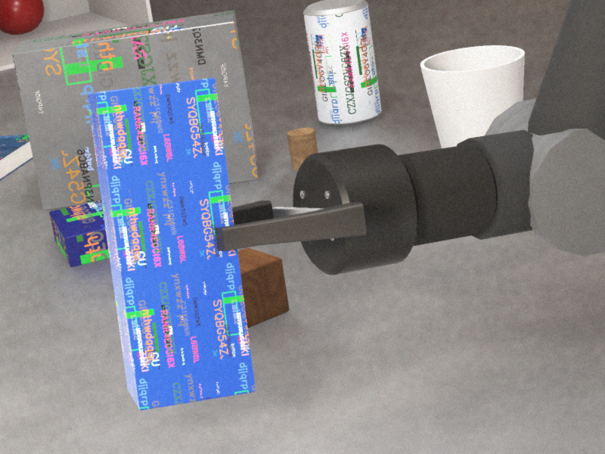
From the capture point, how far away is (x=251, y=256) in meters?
1.17

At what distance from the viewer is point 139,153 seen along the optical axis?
90.5 centimetres

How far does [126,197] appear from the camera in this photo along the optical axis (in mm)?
905

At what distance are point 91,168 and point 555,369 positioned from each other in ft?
2.03

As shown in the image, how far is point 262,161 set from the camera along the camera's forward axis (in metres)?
1.56

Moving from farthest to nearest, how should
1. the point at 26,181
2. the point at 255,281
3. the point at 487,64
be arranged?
1. the point at 26,181
2. the point at 487,64
3. the point at 255,281

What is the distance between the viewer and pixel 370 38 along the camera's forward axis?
1630 mm

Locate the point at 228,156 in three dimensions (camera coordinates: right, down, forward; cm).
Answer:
(-6.9, -6.6, 149.5)

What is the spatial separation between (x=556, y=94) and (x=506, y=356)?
0.567ft

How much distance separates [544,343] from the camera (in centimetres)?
105.3

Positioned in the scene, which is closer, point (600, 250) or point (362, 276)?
point (600, 250)

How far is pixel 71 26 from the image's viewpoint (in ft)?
7.83

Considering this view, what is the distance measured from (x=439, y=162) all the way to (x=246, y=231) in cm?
15.9

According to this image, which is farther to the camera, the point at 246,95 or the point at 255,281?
the point at 246,95

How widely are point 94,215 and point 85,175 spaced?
5.05 inches

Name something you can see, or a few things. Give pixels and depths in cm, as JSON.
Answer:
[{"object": "cup", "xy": [473, 90], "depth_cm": 135.8}, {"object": "box", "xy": [171, 243], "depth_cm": 91.1}]

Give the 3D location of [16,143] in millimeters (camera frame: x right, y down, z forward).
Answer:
(-301, -88, 1686)

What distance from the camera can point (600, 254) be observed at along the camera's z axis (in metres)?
1.19
